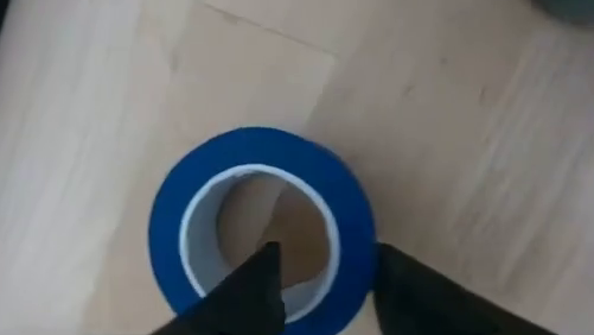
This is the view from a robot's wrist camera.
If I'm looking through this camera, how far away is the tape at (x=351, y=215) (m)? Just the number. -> 0.084
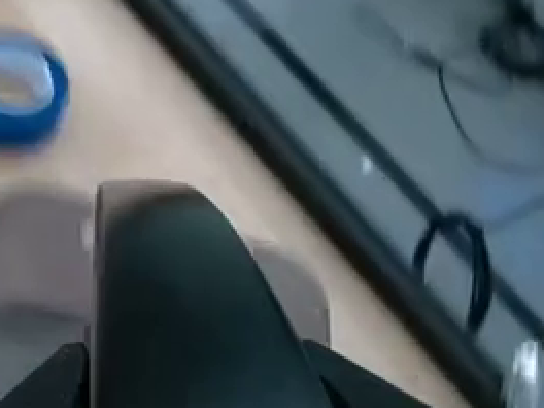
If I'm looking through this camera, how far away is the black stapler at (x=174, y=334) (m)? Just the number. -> 0.093
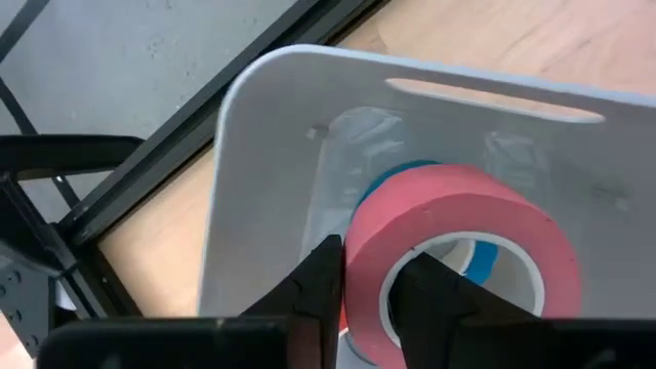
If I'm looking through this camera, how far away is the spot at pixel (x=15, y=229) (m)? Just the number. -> 0.185
